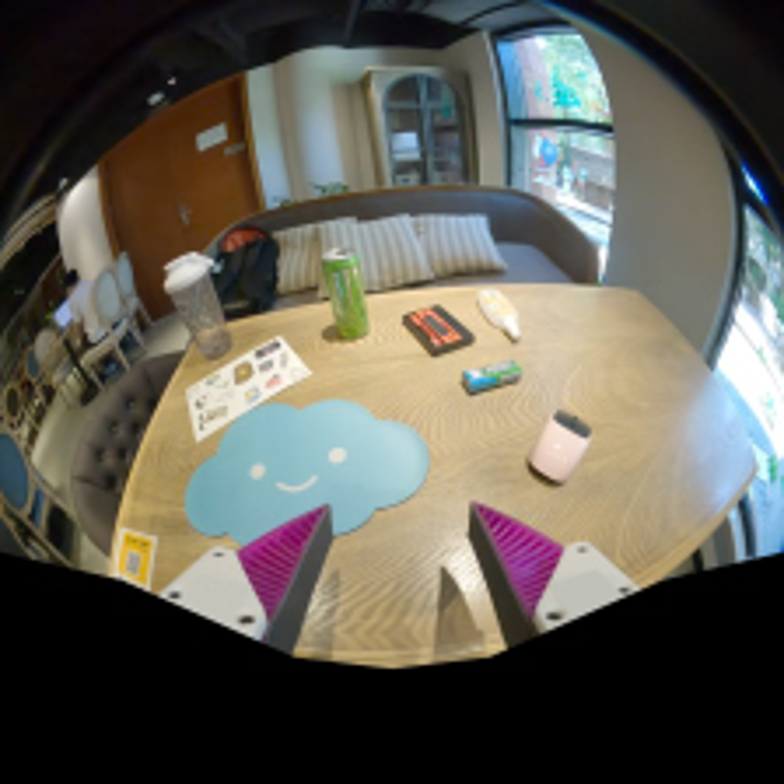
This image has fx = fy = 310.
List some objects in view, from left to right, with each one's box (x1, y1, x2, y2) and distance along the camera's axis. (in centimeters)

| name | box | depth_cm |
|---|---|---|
| clear plastic tumbler | [164, 252, 231, 360] | 43.0 |
| blue cloud-shaped placemat | [186, 399, 430, 546] | 35.5 |
| white sticker sheet | [186, 336, 312, 441] | 48.6 |
| grey sofa | [203, 186, 598, 308] | 127.4 |
| black backpack | [214, 228, 280, 318] | 120.9 |
| striped pillow | [273, 224, 322, 294] | 128.6 |
| striped pillow | [318, 214, 434, 290] | 115.3 |
| green drink can | [322, 248, 368, 340] | 43.6 |
| black and red box | [402, 304, 476, 357] | 49.4 |
| striped pillow | [413, 214, 508, 276] | 116.4 |
| white bottle | [476, 290, 522, 343] | 52.3 |

